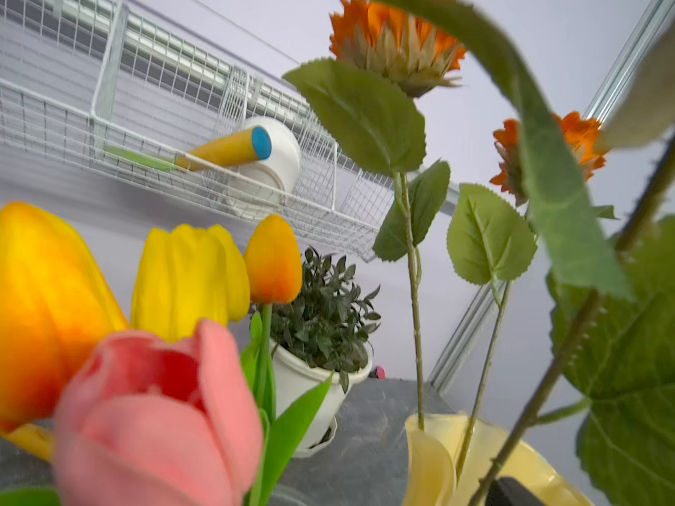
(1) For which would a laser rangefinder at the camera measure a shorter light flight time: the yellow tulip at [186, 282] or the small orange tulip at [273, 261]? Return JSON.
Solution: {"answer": "the yellow tulip"}
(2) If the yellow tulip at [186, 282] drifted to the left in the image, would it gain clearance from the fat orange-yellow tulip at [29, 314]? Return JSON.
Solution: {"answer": "no"}
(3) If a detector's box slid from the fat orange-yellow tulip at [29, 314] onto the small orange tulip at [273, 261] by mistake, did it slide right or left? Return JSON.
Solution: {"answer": "right"}
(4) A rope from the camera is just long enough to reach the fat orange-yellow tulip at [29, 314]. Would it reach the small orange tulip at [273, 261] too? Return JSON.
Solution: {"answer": "no"}
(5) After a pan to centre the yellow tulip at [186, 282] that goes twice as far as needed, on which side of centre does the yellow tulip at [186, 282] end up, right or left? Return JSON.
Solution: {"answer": "right"}
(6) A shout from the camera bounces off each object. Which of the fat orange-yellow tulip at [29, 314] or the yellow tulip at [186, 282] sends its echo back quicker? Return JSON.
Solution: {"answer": "the fat orange-yellow tulip"}
